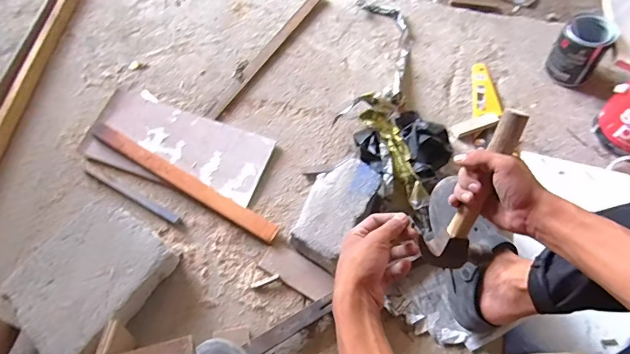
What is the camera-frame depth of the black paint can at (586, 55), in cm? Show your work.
Edges: (605, 17), (553, 80)
True size across the line of sight: about 19.5 cm
Size in the image = sqrt((605 - 553)^2 + (80 - 17)^2) = 82 px
Focal length: about 410 px
Depth = focal length * true size / size in the image = 410 * 19.5 / 82 = 97.5 cm
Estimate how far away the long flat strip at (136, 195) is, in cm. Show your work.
Edges: (84, 168), (180, 222)
True size across the line of sight: about 23.2 cm
Size in the image = sqrt((180 - 84)^2 + (222 - 168)^2) = 110 px
Depth = focal length * true size / size in the image = 410 * 23.2 / 110 = 86.5 cm
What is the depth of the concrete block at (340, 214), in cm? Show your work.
Edges: (358, 158), (306, 257)
True size across the line of sight: about 22.2 cm
Size in the image = sqrt((358 - 306)^2 + (257 - 158)^2) = 112 px
Depth = focal length * true size / size in the image = 410 * 22.2 / 112 = 81.3 cm
